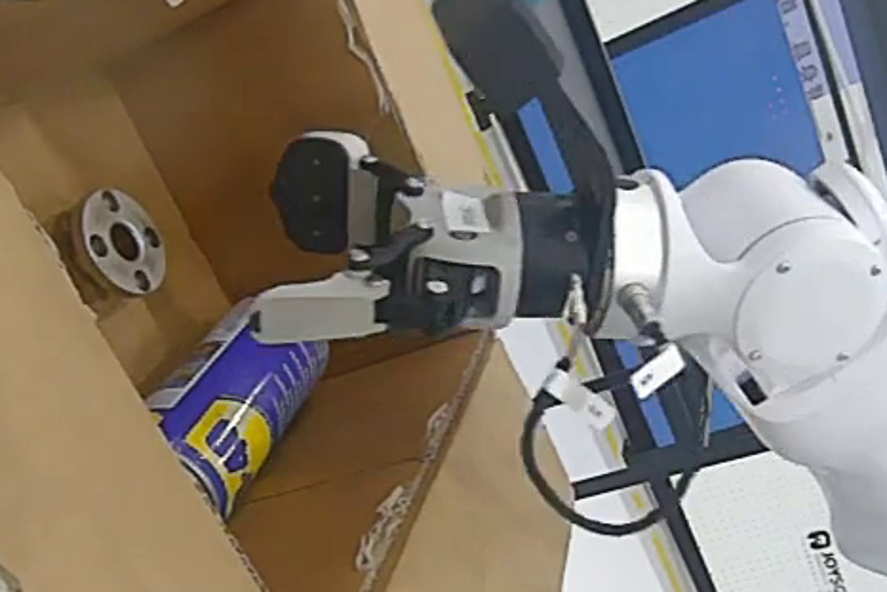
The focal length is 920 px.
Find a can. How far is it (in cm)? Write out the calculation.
Pixel: (225, 406)
Endpoints: (178, 365), (281, 434)
Size in the image = sqrt((281 - 178)^2 + (434 - 365)^2) = 124 px
Physical size: about 5.9 cm
Distance = focal length * physical size / size in the image = 920 * 5.9 / 124 = 43.8 cm
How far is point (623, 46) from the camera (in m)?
3.006
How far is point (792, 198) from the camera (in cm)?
40.9
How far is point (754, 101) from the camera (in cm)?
302.2
